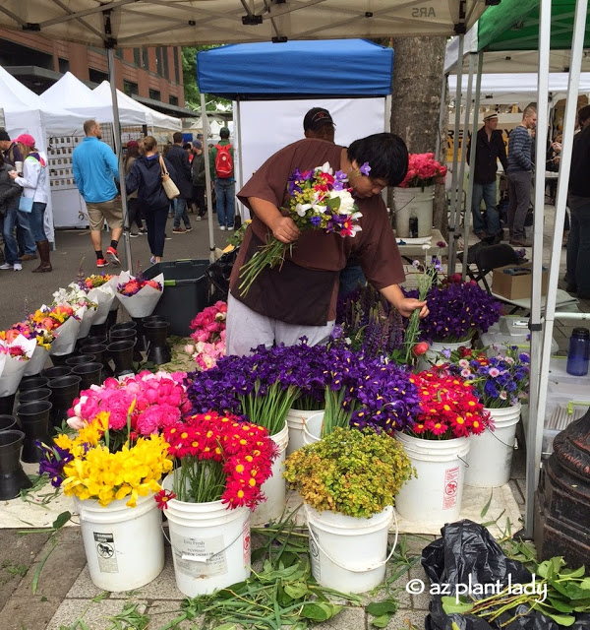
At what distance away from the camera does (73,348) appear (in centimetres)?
466

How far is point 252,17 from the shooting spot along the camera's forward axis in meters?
4.38

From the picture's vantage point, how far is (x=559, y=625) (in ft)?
7.05

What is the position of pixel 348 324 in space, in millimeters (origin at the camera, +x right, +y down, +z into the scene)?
(334, 58, 4016)

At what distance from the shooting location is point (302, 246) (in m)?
3.12

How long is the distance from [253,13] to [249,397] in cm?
282

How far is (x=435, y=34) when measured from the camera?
504cm

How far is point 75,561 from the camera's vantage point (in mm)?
2820

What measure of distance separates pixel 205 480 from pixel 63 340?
241 cm

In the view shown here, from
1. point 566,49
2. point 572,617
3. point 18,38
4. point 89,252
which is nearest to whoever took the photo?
point 572,617

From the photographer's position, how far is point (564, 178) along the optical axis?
102 inches

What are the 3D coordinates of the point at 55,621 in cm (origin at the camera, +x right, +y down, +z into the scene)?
(-90, 116, 243)

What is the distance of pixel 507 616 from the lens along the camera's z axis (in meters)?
2.17

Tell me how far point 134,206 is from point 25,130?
2.09m

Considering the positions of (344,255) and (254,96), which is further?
(254,96)

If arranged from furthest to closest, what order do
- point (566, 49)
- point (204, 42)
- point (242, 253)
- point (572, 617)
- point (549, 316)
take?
point (566, 49)
point (204, 42)
point (242, 253)
point (549, 316)
point (572, 617)

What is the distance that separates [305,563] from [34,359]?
234 cm

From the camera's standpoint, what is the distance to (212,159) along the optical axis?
13336 millimetres

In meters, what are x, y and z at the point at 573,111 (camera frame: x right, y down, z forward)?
(1.09, -0.79, 2.52)

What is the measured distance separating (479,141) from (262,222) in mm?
8253

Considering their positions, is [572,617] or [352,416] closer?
[572,617]

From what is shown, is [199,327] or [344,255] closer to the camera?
[344,255]

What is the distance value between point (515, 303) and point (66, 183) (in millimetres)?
10966
